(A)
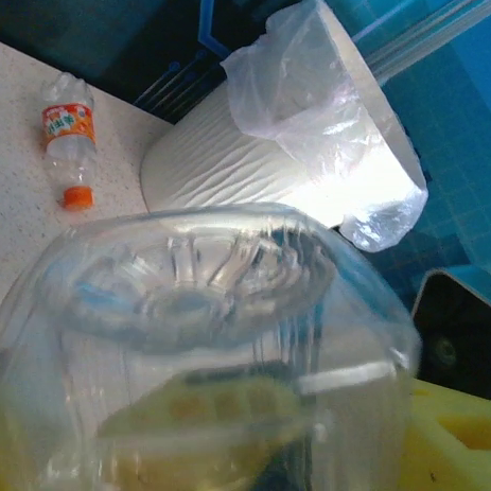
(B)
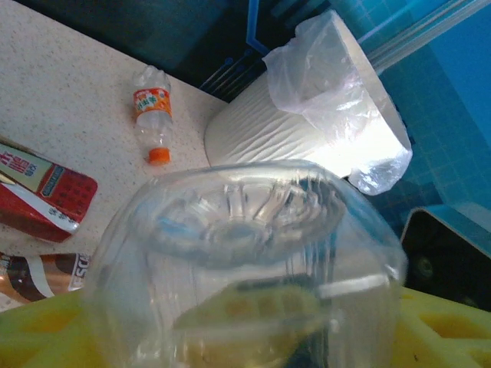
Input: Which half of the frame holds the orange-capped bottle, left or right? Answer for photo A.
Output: left
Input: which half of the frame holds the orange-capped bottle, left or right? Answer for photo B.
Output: left
